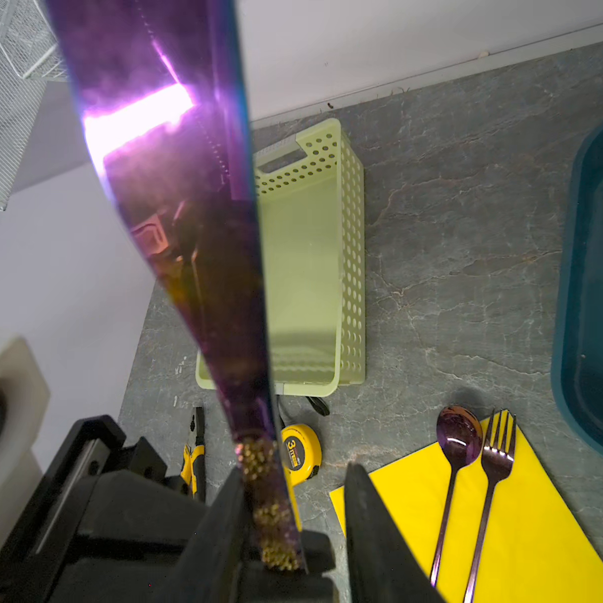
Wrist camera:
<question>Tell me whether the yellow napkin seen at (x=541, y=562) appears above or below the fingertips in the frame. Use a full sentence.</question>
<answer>In the frame, the yellow napkin seen at (x=541, y=562) is below the fingertips.</answer>
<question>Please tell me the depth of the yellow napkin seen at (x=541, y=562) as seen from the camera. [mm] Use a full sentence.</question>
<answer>Judging by eye, the yellow napkin is 269 mm from the camera.</answer>
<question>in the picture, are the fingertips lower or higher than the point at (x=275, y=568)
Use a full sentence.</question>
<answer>In the picture, the fingertips appear higher than the point at (x=275, y=568).</answer>
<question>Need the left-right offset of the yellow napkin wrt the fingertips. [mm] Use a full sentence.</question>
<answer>The lateral move that lines the hand up with the yellow napkin is 195 mm to the right.</answer>
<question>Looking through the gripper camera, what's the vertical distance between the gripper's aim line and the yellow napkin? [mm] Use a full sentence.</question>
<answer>In gripper coordinates, the vertical delta from the gripper's pointing axis to the yellow napkin is 214 mm down.</answer>
